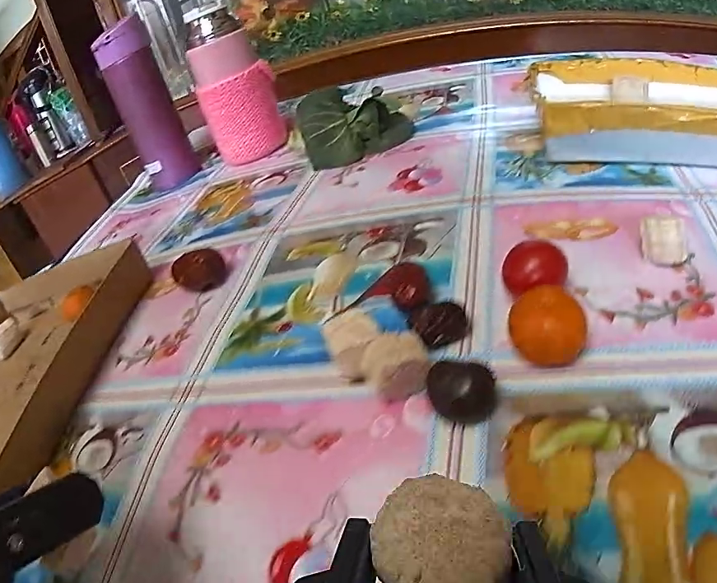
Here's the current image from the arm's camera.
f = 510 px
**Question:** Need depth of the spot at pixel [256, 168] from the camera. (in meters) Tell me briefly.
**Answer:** About 0.516 meters from the camera.

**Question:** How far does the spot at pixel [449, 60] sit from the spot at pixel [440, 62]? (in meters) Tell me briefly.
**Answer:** roughly 0.024 meters

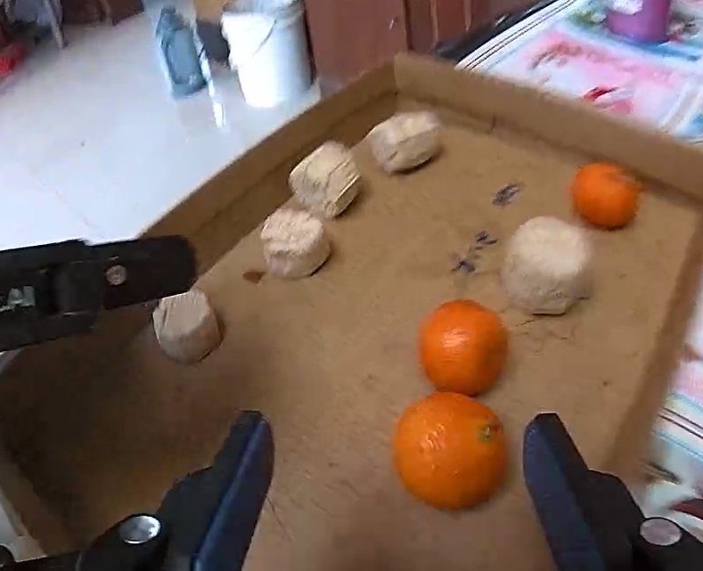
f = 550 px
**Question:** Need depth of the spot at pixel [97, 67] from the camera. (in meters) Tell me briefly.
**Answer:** About 2.564 meters from the camera.

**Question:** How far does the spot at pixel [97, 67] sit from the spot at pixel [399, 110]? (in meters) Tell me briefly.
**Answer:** roughly 2.849 meters

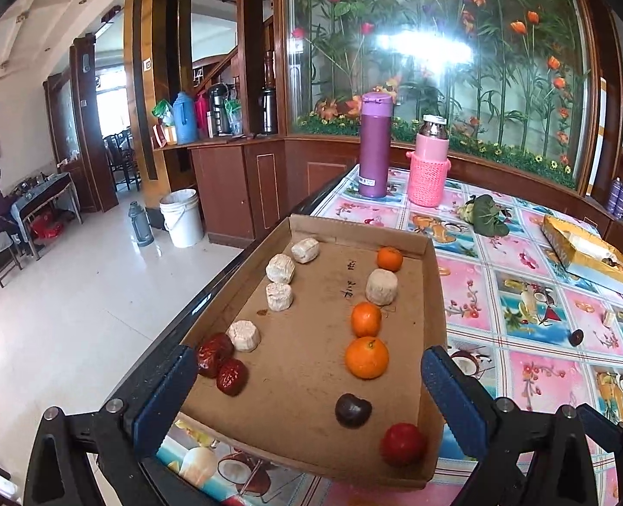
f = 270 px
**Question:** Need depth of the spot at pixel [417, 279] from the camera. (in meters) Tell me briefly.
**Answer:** About 0.314 meters from the camera.

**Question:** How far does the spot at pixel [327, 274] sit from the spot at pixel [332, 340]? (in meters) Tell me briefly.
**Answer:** roughly 0.100 meters

